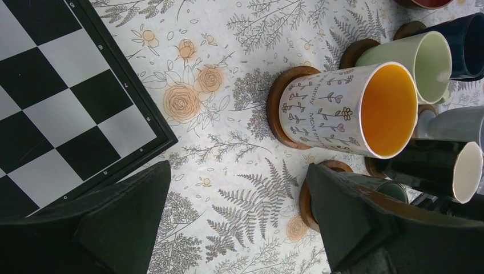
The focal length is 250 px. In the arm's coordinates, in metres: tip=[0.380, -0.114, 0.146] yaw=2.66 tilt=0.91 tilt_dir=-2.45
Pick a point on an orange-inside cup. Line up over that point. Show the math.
Orange-inside cup: at (388, 102)
Spot straight below the gripper: (185, 150)
Error right in the picture ≈ 0.185 m
Error up in the picture ≈ 0.053 m
Picture right, in the arm's axes = (cos(yaw), sin(yaw)) = (cos(2.66), sin(2.66)) = (-0.886, 0.463)
Picture up, in the arm's axes = (-sin(yaw), cos(yaw)) = (-0.463, -0.886)
Move = error right · picture right + error up · picture up = 0.185 · (-0.886, 0.463) + 0.053 · (-0.463, -0.886) = (-0.188, 0.039) m
Target = tip + move = (0.380, -0.114) + (-0.188, 0.039) = (0.192, -0.075) m
Distance to move = √((-0.188)² + 0.039²) = 0.192 m
Already lined up (within 0.02 m)? 0.192 ≥ 0.02, so no
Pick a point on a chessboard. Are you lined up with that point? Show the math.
Chessboard: at (84, 128)
Spot straight below the gripper: (185, 150)
Error right in the picture ≈ -0.091 m
Error up in the picture ≈ 0.025 m
Picture right, in the arm's axes = (cos(yaw), sin(yaw)) = (cos(2.66), sin(2.66)) = (-0.886, 0.463)
Picture up, in the arm's axes = (-sin(yaw), cos(yaw)) = (-0.463, -0.886)
Move = error right · picture right + error up · picture up = -0.091 · (-0.886, 0.463) + 0.025 · (-0.463, -0.886) = (0.069, -0.064) m
Target = tip + move = (0.380, -0.114) + (0.069, -0.064) = (0.449, -0.178) m
Distance to move = √(0.069² + (-0.064)²) = 0.094 m
Lined up (within 0.02 m)? 0.094 ≥ 0.02, so no
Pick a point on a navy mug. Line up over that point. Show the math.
Navy mug: at (463, 31)
Spot straight below the gripper: (185, 150)
Error right in the picture ≈ 0.358 m
Error up in the picture ≈ 0.158 m
Picture right, in the arm's axes = (cos(yaw), sin(yaw)) = (cos(2.66), sin(2.66)) = (-0.886, 0.463)
Picture up, in the arm's axes = (-sin(yaw), cos(yaw)) = (-0.463, -0.886)
Move = error right · picture right + error up · picture up = 0.358 · (-0.886, 0.463) + 0.158 · (-0.463, -0.886) = (-0.390, 0.026) m
Target = tip + move = (0.380, -0.114) + (-0.390, 0.026) = (-0.010, -0.088) m
Distance to move = √((-0.390)² + 0.026²) = 0.391 m
Already lined up (within 0.02 m)? 0.391 ≥ 0.02, so no
